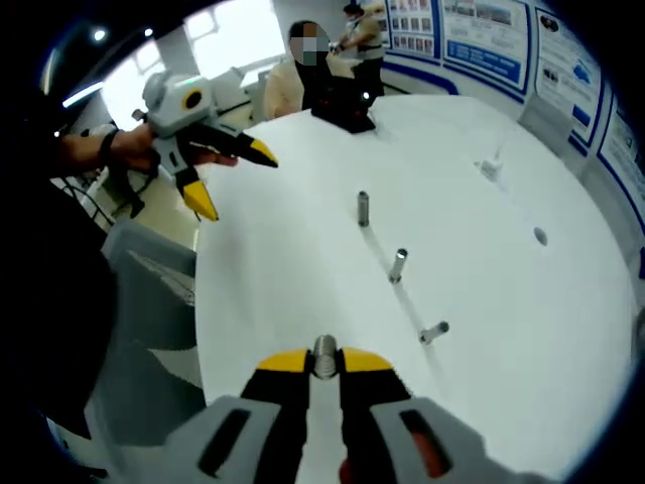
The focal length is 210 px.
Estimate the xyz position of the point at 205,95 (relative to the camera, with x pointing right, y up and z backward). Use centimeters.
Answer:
(-13.6, 17.4, -16.1)

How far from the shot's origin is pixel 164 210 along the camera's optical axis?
5.850 feet

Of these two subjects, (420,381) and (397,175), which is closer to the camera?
(420,381)

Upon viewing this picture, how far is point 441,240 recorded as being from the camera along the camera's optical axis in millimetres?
267

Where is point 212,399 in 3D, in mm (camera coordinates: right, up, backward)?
(-144, -190, -189)

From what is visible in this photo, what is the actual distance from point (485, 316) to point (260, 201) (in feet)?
1.30

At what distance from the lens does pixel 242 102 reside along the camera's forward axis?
3.16 metres

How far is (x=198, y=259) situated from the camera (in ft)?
1.03

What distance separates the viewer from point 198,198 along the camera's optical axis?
0.17 metres

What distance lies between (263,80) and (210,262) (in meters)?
1.17

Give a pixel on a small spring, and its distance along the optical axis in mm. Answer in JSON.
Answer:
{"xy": [325, 355], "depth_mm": 109}

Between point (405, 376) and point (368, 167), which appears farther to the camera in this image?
point (368, 167)

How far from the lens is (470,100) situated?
0.61 metres

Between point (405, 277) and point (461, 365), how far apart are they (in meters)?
0.13

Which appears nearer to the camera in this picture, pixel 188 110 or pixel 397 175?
pixel 188 110

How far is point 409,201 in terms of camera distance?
31.4 cm

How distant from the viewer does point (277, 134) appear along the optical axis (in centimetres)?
51.7

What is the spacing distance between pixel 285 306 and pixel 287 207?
6.63 inches
